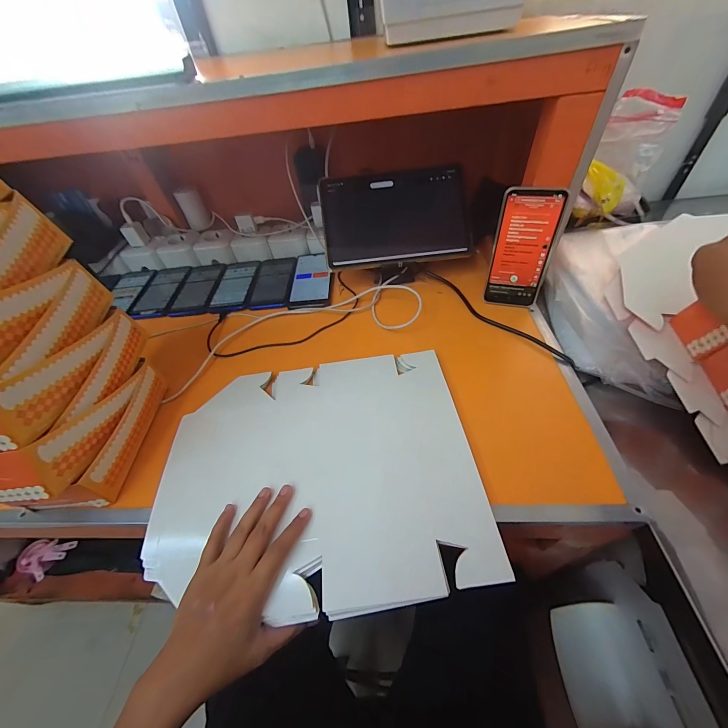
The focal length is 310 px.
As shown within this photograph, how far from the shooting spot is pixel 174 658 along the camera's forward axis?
0.806 ft

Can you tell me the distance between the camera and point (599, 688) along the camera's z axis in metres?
0.52

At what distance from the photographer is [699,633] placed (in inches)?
10.55

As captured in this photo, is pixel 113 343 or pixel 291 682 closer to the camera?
pixel 113 343

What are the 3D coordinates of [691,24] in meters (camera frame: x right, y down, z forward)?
(0.579, -0.600, 0.555)

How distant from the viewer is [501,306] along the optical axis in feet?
1.70

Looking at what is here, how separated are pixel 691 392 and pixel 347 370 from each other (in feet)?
1.35

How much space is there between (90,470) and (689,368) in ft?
2.24

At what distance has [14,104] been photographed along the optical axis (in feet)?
1.28

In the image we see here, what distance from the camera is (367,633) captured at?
91.3 cm

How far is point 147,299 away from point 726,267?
0.83 metres

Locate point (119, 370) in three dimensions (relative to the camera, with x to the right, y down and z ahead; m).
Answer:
(-0.289, 0.008, 0.372)

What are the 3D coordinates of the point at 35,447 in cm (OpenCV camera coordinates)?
(-29.2, 7.4, 27.9)

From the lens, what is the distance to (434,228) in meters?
0.56

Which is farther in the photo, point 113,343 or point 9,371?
point 113,343

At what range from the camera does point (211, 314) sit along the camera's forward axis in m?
0.58

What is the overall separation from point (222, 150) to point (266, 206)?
0.424 ft

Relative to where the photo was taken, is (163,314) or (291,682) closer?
(291,682)

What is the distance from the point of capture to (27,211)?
29.3cm

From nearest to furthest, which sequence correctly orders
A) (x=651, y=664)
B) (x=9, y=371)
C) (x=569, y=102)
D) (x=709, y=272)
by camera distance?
1. (x=9, y=371)
2. (x=709, y=272)
3. (x=569, y=102)
4. (x=651, y=664)

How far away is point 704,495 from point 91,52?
1.83 metres

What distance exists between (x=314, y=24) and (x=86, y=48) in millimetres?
1001

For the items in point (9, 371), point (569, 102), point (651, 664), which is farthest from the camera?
point (651, 664)
